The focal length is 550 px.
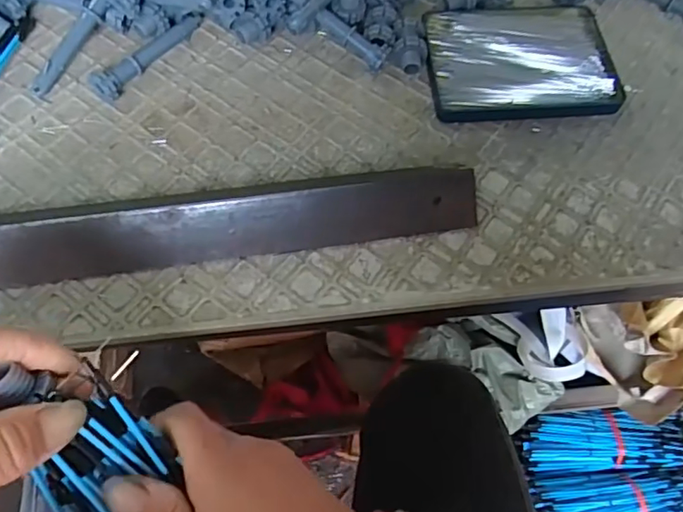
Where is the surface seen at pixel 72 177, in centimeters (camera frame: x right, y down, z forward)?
(-16.9, -5.0, 34.4)

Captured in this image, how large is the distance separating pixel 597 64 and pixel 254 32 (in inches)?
9.52

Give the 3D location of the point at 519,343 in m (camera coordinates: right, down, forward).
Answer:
(0.283, 0.139, 0.872)

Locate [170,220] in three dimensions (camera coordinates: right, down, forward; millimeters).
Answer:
(-97, -20, 310)

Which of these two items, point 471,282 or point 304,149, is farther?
point 304,149

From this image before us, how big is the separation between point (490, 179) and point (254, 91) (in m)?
0.170

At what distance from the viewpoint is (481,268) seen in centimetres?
32.7

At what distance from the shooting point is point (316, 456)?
99.7cm

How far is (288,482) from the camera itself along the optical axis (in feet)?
0.806

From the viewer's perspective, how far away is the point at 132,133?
361 millimetres

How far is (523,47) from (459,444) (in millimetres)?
346

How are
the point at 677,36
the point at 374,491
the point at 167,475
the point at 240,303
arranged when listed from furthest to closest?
the point at 374,491 > the point at 677,36 > the point at 240,303 > the point at 167,475

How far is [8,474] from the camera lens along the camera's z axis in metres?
0.183

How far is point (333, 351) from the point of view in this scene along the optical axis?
3.292ft

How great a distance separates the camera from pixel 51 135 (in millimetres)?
357

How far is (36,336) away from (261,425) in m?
0.841

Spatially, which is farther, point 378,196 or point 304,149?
point 304,149

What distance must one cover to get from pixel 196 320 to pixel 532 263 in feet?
0.656

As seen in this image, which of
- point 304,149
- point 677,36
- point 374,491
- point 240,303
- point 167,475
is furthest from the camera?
point 374,491

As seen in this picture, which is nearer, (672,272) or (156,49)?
(672,272)

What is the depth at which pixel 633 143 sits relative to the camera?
0.370 meters

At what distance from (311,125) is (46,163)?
171 mm

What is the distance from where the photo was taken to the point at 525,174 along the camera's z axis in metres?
0.357
